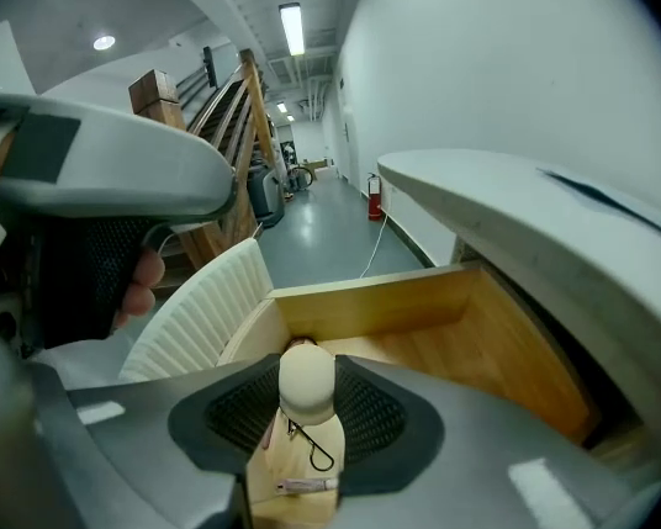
Work out how far the spot at (202, 379) is from the camera's viewpoint. Answer: 6.2 cm
Depth of the spot at (353, 115) from the viewer? Answer: 210.3 cm
Report the depth value at the spot at (303, 418). Answer: 9.5 cm
Distance of the spot at (410, 381) from the lens? Answer: 7.2 cm
Between the spot at (380, 110) and the spot at (303, 418), how far is it? Answer: 189.4 cm
Give me the range from the camera to the spot at (254, 430). Answer: 7.1 cm
